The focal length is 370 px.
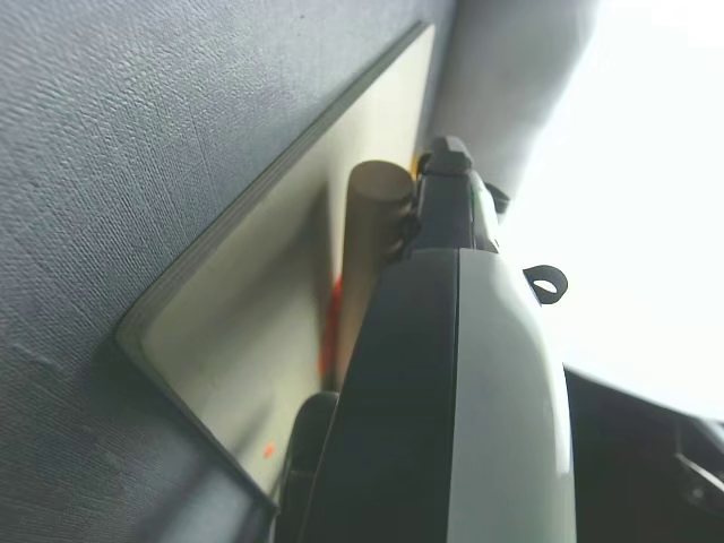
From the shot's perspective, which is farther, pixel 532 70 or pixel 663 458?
pixel 663 458

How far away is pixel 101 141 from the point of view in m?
0.065

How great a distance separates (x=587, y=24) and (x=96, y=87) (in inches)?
11.49

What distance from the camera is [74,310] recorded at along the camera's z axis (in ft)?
0.234

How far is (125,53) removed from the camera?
0.063 metres

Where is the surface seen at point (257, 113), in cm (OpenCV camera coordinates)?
(-3.6, -4.8, 10.2)

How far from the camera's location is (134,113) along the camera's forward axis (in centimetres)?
6.9

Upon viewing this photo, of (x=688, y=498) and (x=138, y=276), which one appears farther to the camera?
(x=688, y=498)

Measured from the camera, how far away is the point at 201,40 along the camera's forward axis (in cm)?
7.7

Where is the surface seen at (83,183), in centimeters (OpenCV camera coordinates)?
(-5.3, -1.8, 6.4)

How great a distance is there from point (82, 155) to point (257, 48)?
5.3cm

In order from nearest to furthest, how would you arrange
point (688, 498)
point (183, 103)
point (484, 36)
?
point (183, 103) → point (484, 36) → point (688, 498)

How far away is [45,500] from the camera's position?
8.0 cm

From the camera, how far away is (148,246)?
0.083 meters

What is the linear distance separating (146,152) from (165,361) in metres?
0.050

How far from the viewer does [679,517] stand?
35.9cm

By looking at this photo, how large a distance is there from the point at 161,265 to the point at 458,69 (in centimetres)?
26.5

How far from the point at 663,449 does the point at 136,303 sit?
504mm

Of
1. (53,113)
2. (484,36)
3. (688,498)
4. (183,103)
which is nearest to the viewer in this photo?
(53,113)

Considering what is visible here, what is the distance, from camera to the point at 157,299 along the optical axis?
88 mm

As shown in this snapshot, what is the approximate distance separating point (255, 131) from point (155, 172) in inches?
1.38

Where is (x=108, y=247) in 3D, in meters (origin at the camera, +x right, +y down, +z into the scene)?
(-0.055, -0.008, 0.073)
